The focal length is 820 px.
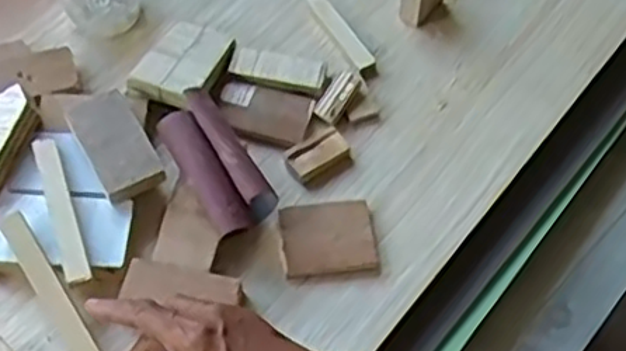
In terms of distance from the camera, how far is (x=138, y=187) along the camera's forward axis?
55.2 centimetres

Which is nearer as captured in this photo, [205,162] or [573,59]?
[205,162]

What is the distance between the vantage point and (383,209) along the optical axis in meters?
0.58

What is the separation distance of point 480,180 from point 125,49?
29.3cm

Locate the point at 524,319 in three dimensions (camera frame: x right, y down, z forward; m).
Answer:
(0.154, 0.105, 0.598)

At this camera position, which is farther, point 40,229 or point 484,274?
point 484,274

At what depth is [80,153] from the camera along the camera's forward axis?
56.4 centimetres

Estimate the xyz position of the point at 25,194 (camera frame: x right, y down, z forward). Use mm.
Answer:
(-193, 13, 545)

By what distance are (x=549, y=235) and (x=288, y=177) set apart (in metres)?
0.21

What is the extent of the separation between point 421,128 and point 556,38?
0.461 feet

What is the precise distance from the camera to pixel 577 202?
2.106 feet

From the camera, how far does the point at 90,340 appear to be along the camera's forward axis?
0.50m

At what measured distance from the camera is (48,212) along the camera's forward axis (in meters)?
0.53

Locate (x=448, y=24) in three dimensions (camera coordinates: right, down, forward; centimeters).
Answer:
(10.9, -12.2, 66.8)

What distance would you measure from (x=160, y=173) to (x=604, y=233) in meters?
0.34

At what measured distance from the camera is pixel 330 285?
54.0 centimetres

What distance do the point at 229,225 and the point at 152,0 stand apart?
224 millimetres

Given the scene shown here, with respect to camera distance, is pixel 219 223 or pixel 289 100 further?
pixel 289 100

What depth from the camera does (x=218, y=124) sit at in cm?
55.4

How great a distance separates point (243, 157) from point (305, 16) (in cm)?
17.0

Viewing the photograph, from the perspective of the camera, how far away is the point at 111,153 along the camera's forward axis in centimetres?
55.2
